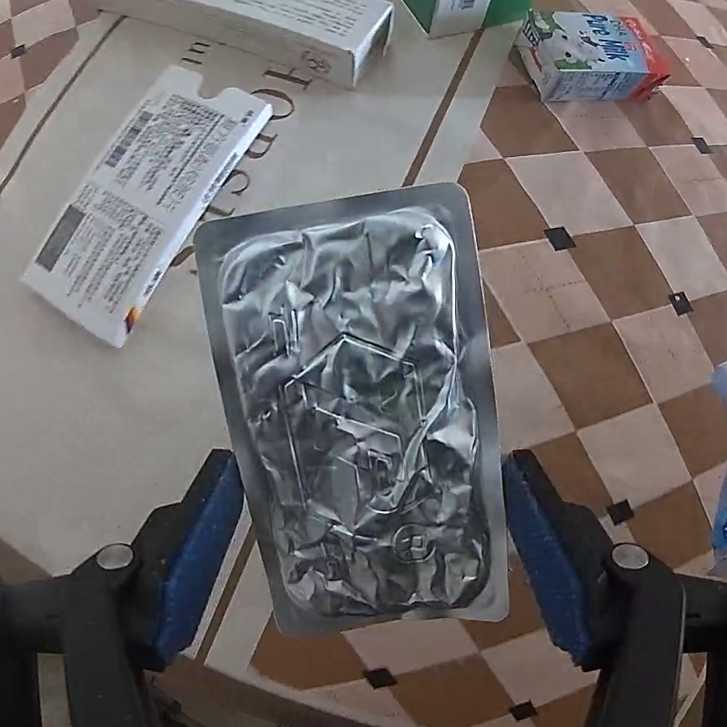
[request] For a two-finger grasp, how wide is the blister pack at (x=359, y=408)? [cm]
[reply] Looks like 6.4 centimeters.
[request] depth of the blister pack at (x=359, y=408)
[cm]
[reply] I'd say 11.5 centimeters.
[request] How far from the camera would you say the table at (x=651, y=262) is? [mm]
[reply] 264 millimeters from the camera.
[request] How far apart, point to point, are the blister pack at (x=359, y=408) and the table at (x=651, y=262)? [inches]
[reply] Estimated: 9.2 inches.
